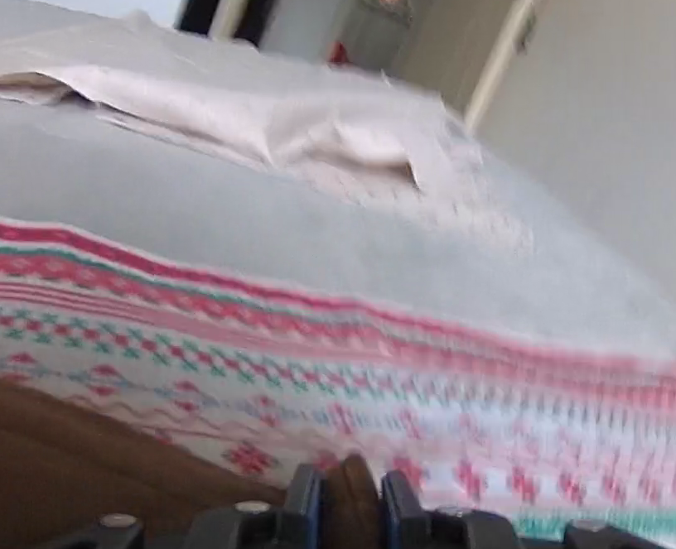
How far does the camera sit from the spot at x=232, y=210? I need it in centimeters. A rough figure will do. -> It's 36 cm away.
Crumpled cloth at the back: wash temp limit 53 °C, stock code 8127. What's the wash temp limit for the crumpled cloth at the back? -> The wash temp limit is 53 °C.
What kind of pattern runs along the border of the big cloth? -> colorful stripes and small geometric motifs
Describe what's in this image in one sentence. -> A blurry, tilted view from a gripper over a pale surface covered with a patterned cloth, with a crumpled off-white cloth further back and a brown object close to the black gripper fingers.
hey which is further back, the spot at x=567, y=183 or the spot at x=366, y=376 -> That would be the spot at x=567, y=183.
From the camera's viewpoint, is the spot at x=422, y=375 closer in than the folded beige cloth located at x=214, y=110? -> yes
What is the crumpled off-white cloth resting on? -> the pale patterned cloth
